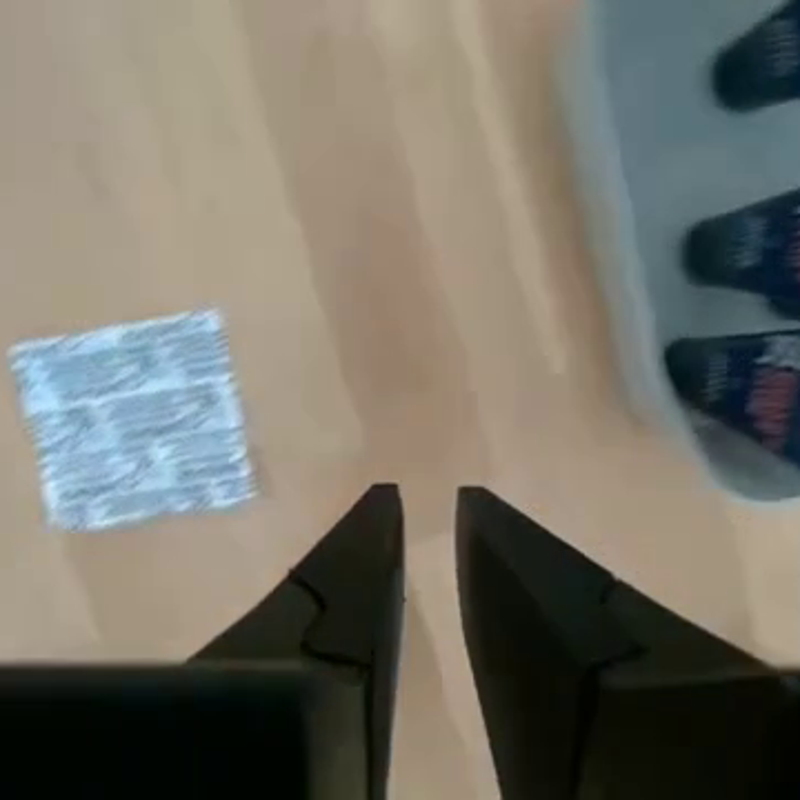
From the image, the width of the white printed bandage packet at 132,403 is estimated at 89 mm.
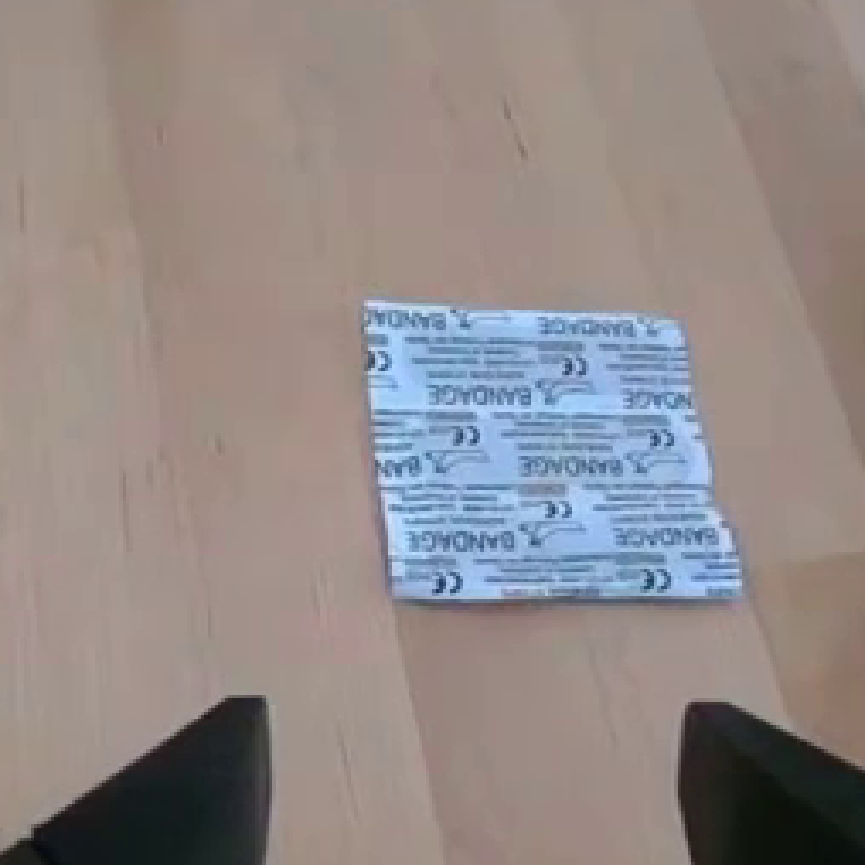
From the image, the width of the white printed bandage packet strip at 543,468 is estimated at 90 mm.
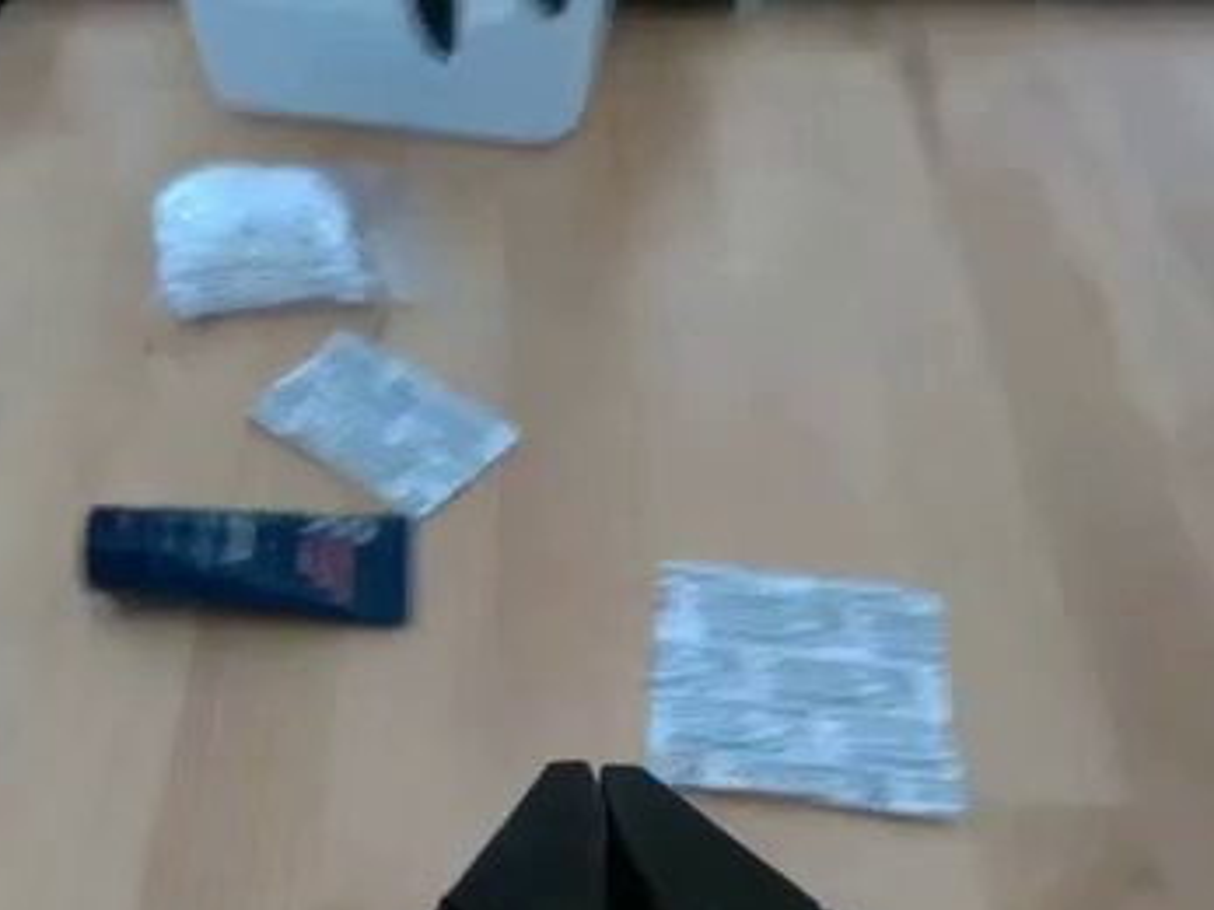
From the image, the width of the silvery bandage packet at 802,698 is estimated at 90 mm.
